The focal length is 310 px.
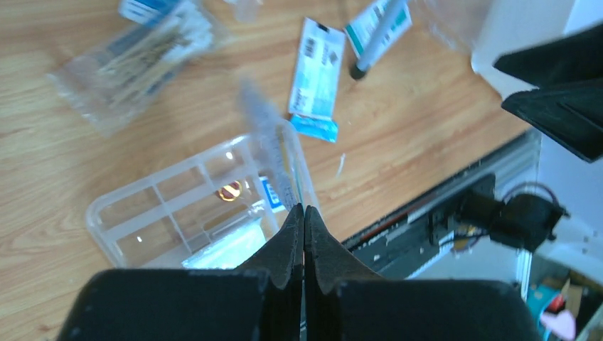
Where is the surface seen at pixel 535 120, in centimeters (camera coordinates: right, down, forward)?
(18.0, -4.2, 24.0)

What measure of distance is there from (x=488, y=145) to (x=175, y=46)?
0.577 meters

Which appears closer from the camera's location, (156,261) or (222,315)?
(222,315)

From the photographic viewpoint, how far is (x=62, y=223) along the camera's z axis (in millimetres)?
254

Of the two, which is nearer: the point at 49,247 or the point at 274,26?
the point at 49,247

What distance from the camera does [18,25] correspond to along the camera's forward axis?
213mm

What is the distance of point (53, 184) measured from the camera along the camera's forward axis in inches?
9.63

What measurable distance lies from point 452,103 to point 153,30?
1.447 ft

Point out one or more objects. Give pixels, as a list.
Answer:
- clear divided tray (114,213)

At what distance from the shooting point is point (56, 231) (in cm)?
25.3

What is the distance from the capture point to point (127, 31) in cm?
24.5

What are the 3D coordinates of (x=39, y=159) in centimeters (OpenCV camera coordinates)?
(-20.8, -1.1, 23.6)

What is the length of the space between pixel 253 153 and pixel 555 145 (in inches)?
28.77

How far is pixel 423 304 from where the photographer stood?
3.2 cm

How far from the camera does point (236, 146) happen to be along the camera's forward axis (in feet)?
1.046

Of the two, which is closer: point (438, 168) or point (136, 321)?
point (136, 321)

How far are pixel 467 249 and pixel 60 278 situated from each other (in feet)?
2.174

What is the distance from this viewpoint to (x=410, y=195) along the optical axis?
499 mm
